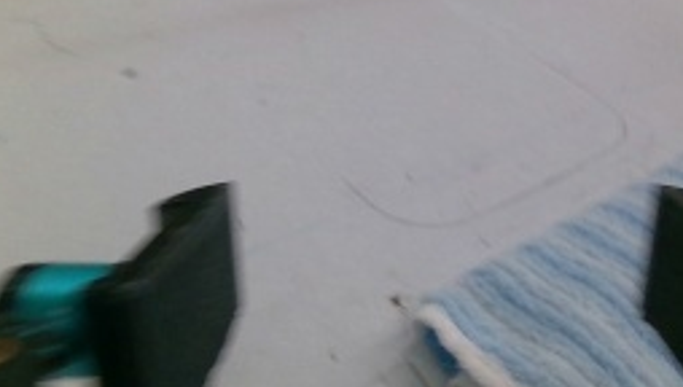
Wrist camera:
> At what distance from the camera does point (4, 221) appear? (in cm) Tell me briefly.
Somewhere near 18.8 cm.
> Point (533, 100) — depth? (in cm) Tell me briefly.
27.0 cm from the camera.
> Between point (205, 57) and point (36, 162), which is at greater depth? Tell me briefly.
Point (205, 57) is further away.
